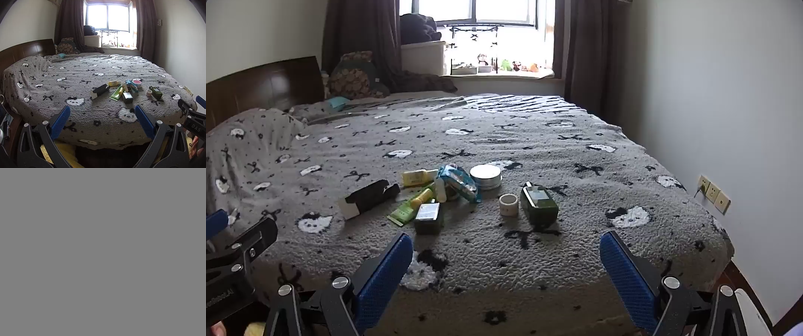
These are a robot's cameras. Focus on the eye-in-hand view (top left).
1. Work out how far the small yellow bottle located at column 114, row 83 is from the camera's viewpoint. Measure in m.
0.486 m
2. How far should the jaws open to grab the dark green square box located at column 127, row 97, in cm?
4.8 cm
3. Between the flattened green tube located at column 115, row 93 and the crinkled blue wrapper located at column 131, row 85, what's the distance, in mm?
99 mm
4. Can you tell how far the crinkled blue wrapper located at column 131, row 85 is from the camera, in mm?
420 mm
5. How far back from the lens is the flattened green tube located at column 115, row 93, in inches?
16.3 in
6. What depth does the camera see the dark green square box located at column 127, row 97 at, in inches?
13.8 in
